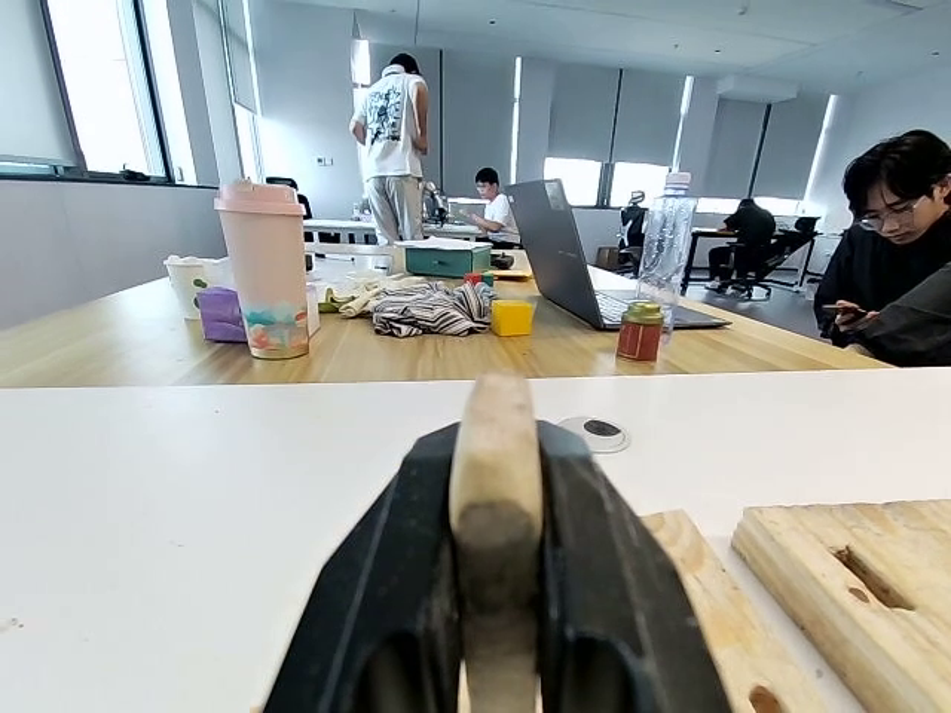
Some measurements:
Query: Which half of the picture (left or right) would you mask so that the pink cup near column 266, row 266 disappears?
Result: left
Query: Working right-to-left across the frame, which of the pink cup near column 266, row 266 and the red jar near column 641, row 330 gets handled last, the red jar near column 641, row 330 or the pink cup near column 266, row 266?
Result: the pink cup
